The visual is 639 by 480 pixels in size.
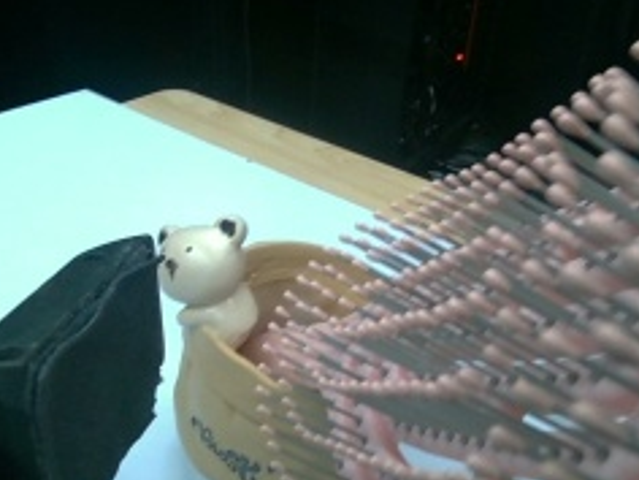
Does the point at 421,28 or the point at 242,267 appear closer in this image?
the point at 242,267

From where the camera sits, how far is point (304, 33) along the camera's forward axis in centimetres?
151.7

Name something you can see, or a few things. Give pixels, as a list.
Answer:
- bristles [586, 351]

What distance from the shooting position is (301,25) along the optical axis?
58.85 inches

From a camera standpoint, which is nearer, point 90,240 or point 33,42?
point 90,240

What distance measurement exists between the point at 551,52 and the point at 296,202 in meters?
1.387

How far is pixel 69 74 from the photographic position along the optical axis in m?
1.213

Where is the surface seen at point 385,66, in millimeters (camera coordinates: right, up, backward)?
(172, 447, -1501)

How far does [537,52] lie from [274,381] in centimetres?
164.2

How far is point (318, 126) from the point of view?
5.551ft

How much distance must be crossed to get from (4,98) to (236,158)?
35.64 inches

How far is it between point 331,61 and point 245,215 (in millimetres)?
1274

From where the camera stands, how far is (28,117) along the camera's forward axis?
47.6 centimetres

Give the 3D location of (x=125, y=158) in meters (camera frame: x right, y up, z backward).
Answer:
(-0.140, 0.059, -0.432)

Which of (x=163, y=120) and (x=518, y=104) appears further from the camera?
(x=518, y=104)

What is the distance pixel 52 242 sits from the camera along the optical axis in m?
0.343

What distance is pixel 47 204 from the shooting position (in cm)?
37.6

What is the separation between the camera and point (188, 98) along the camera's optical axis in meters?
0.580
